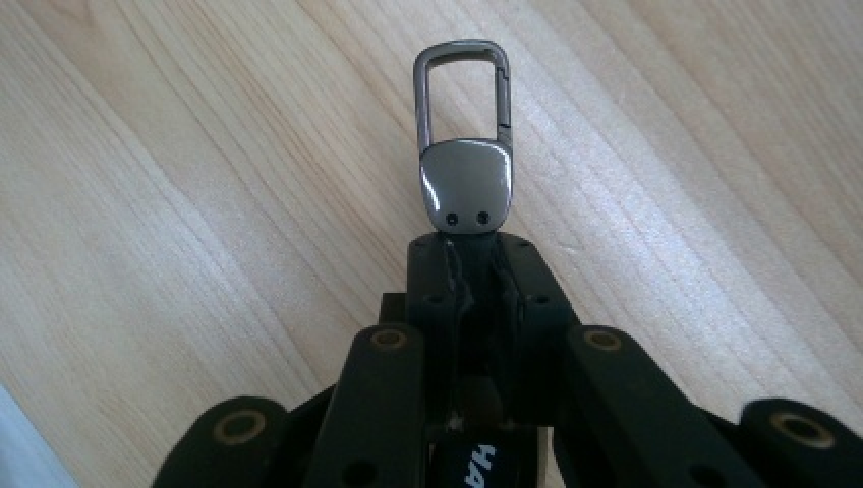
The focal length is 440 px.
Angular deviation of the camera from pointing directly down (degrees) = 4 deg
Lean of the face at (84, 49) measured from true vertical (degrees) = 90 deg
